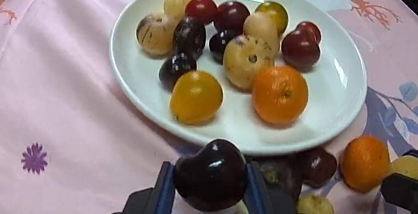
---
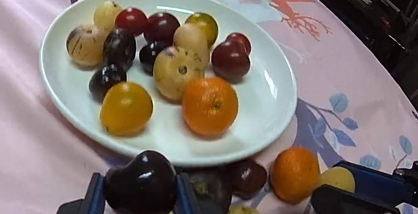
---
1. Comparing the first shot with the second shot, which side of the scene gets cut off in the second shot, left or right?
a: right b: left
b
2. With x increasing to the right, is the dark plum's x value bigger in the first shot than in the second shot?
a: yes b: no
a
